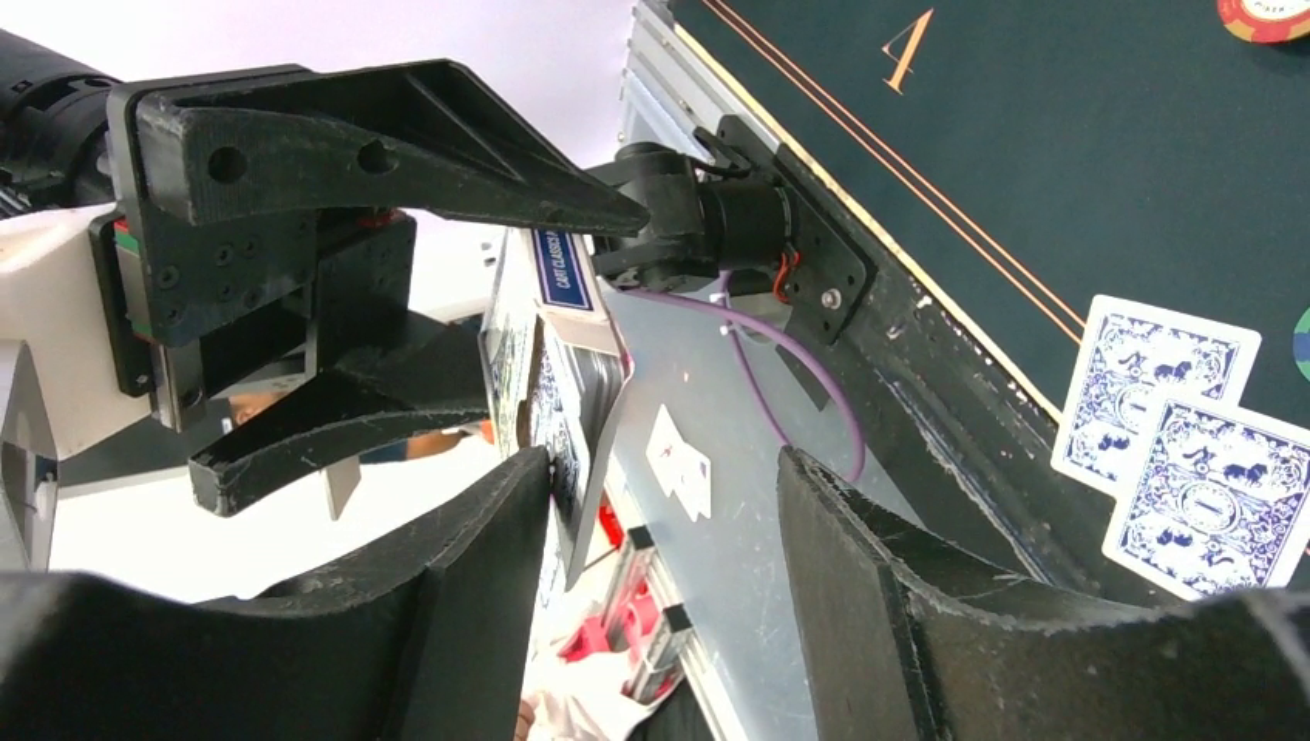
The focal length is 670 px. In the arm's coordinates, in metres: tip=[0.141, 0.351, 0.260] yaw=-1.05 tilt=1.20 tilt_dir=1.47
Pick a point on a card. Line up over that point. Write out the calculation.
Card: pixel (1153, 348)
Spot straight below the gripper: (1246, 381)
Gap right in the picture ~ -0.034 m
Gap up in the picture ~ 0.007 m
Picture right, in the arm's axes = (cos(yaw), sin(yaw)) = (cos(-1.05), sin(-1.05)) = (0.498, -0.867)
Picture up, in the arm's axes = (-sin(yaw), cos(yaw)) = (0.867, 0.498)
Move = gap right * picture right + gap up * picture up = -0.034 * (0.498, -0.867) + 0.007 * (0.867, 0.498) = (-0.011, 0.033) m
Goal = tip + move = (0.141, 0.351) + (-0.011, 0.033) = (0.130, 0.384) m
Length of the move = sqrt((-0.011)**2 + 0.033**2) = 0.035 m
Already lined up (within 0.02 m)? 0.035 >= 0.02, so no
